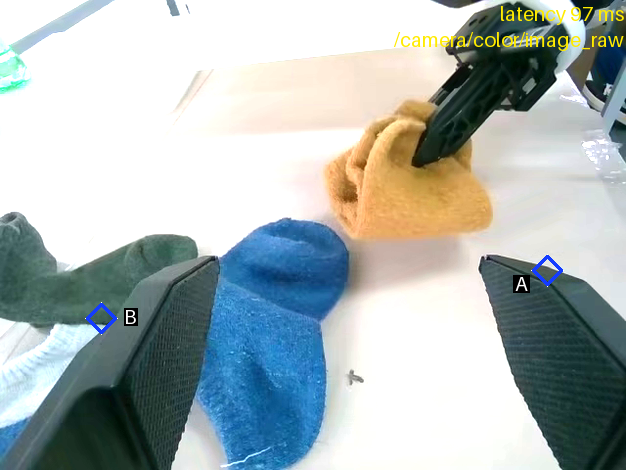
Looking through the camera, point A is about 8.2 centimetres away.
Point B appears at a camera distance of 22.5 centimetres.
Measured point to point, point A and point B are 23.2 centimetres apart.
